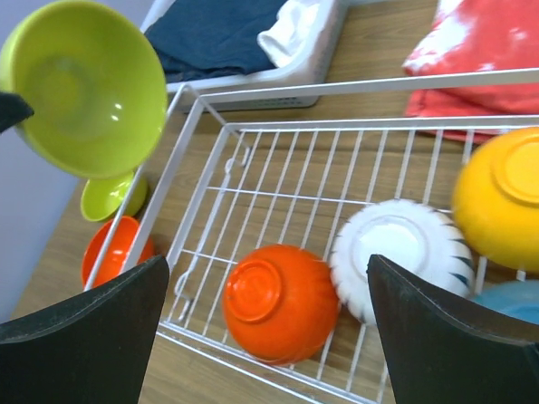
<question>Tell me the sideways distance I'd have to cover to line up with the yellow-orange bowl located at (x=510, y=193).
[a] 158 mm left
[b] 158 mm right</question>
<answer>b</answer>
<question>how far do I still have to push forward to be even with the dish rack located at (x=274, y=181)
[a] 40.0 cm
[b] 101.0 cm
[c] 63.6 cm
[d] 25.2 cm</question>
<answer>d</answer>
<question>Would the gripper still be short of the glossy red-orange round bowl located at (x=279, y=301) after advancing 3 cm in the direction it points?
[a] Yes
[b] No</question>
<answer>a</answer>
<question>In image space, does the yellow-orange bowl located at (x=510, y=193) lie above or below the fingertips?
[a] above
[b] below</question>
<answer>a</answer>
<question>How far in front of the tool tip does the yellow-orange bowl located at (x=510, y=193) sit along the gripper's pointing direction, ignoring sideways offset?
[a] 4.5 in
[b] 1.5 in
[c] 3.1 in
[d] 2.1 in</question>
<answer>c</answer>
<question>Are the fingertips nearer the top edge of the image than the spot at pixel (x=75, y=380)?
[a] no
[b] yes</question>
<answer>b</answer>
